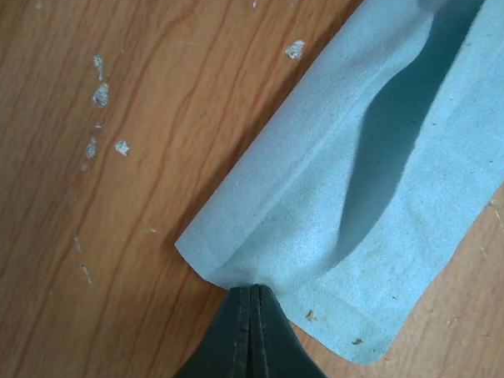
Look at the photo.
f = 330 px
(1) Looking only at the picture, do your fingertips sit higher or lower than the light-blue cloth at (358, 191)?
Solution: lower
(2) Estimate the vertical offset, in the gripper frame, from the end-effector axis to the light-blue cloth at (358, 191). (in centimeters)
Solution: 3.0 centimeters up
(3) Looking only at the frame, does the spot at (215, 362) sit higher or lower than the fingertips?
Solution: lower
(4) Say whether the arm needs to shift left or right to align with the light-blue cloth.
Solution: right
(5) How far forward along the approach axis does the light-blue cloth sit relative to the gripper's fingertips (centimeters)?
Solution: 1.6 centimeters
